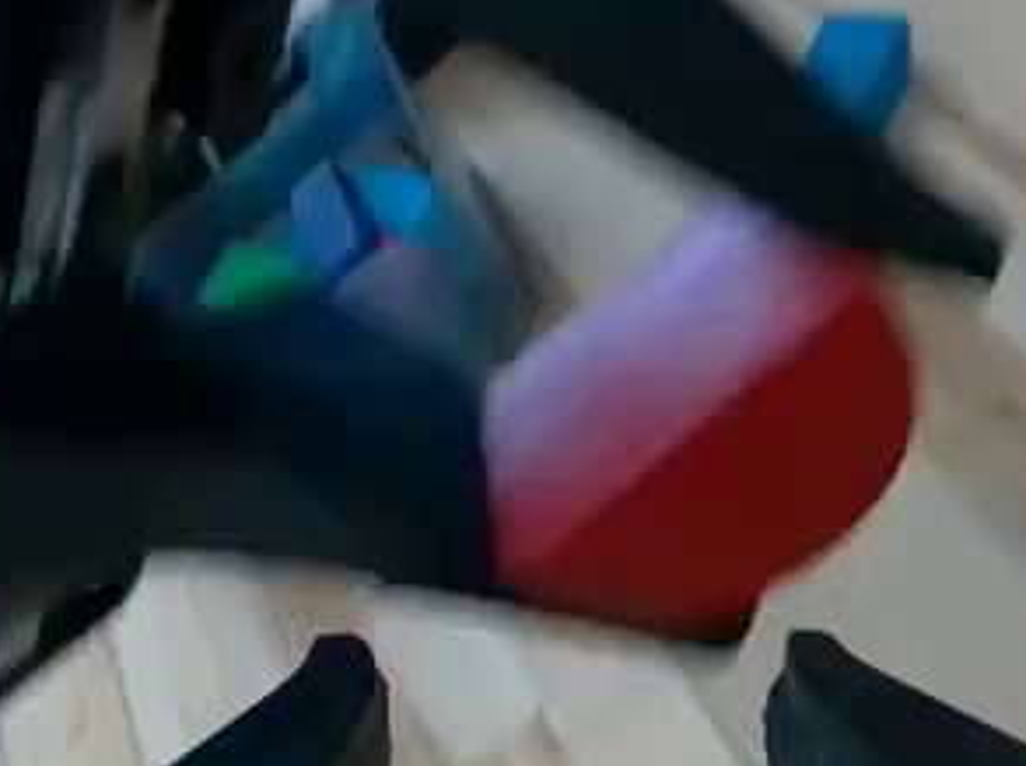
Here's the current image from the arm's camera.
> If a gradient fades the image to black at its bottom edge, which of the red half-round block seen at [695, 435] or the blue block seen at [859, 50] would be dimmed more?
The red half-round block
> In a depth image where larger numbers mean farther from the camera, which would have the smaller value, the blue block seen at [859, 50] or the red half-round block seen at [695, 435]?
The red half-round block
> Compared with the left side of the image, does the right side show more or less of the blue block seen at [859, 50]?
More
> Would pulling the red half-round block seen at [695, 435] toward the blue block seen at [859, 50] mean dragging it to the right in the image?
Yes
